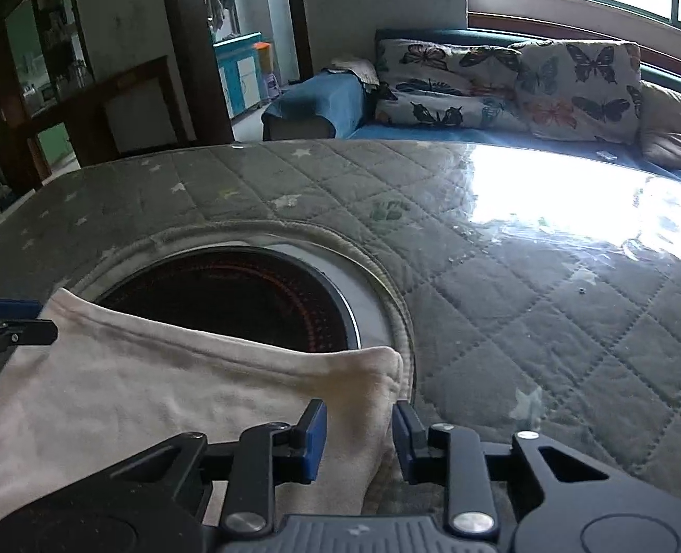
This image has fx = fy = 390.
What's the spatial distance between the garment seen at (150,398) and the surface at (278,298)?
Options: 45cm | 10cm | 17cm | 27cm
10cm
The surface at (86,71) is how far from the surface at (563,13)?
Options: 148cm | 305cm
305cm
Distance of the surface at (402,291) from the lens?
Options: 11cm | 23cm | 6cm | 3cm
23cm
